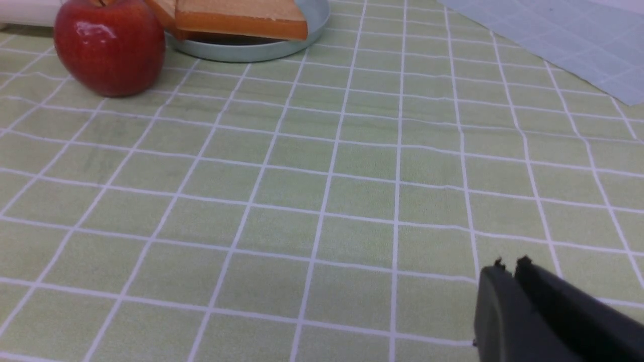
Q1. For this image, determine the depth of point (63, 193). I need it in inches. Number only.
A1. 11.7

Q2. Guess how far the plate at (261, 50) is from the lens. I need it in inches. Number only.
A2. 16.9

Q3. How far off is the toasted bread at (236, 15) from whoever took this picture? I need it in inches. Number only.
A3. 15.6

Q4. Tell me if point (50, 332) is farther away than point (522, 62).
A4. No.

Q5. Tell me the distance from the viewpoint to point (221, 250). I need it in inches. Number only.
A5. 10.6

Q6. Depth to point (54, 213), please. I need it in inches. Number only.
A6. 11.2

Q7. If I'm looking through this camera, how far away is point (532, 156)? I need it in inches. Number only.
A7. 13.6

